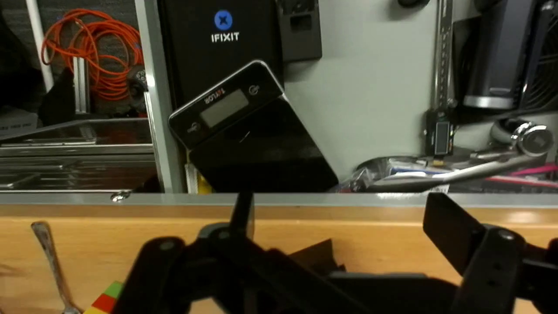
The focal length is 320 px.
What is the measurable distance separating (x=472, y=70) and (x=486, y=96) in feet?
0.119

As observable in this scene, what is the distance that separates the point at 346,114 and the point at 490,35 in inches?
6.89

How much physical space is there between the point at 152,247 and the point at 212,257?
20mm

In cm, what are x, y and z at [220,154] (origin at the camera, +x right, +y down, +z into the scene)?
(-7.5, -0.5, 40.8)

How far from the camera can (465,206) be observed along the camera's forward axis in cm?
31.2

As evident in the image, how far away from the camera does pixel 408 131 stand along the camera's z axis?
417 millimetres

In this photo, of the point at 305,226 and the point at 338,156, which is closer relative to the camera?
the point at 305,226

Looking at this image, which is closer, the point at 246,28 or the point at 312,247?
the point at 312,247

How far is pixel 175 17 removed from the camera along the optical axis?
1.250 feet

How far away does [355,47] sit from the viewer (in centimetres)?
39.9

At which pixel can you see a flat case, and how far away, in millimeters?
(217,52), 387 millimeters

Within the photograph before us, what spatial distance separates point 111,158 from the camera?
53.7cm

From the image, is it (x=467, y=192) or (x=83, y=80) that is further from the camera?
(x=83, y=80)

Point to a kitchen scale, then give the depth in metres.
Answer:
(261, 148), 0.406 metres

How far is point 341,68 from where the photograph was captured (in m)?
0.407

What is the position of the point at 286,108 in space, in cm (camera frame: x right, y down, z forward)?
(0.8, -6.2, 39.0)

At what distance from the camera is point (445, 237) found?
0.461ft

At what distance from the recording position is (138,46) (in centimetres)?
119.4

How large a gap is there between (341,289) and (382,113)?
364 mm
